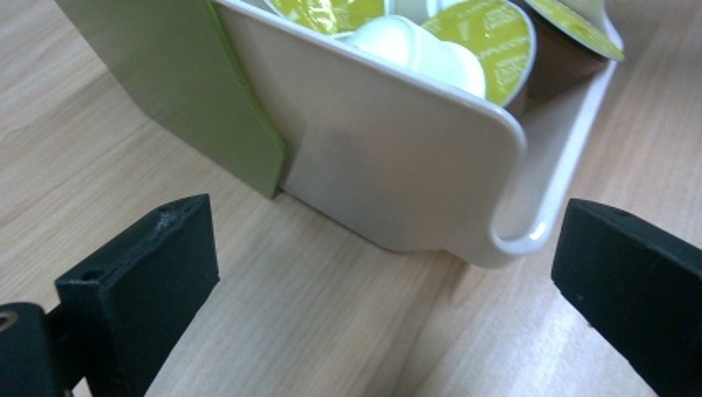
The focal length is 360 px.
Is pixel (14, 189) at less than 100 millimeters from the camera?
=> nope
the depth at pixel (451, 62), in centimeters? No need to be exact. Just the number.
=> 11
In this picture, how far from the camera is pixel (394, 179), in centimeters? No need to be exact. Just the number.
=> 11
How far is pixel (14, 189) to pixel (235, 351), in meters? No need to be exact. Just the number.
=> 0.17
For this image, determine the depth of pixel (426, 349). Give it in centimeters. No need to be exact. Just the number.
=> 15
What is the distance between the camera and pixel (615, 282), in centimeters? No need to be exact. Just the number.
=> 7
